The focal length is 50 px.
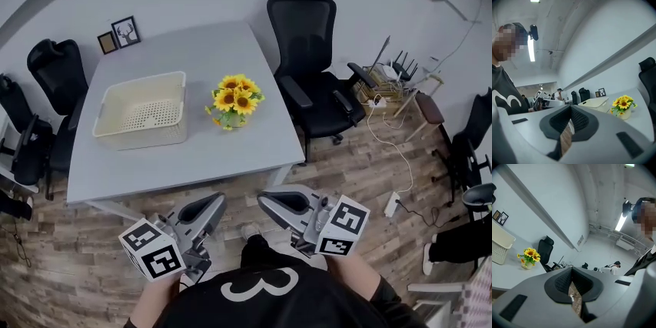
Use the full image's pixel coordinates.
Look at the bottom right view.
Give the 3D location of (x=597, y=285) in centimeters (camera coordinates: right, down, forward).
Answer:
(2.9, 4.9, 4.8)

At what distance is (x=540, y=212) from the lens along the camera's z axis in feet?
2.378

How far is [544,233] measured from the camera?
0.993 meters

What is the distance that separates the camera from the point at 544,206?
0.637 meters

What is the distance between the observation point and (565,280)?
8.1cm

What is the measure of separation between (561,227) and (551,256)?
0.958 meters

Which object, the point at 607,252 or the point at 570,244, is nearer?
the point at 570,244

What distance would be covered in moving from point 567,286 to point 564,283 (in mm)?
18

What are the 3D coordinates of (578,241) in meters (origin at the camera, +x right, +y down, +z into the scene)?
(0.201, -0.186, 2.226)

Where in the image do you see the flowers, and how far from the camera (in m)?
[529,256], 0.259 m

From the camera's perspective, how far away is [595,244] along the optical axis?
2.704 m

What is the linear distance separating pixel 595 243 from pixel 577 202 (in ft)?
7.448

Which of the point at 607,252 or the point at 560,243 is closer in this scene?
the point at 560,243

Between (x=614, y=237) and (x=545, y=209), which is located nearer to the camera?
(x=545, y=209)

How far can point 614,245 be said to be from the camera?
2.327 m

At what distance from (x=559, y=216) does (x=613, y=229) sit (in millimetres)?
2424

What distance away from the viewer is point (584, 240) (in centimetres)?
277.8

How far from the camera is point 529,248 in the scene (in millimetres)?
292
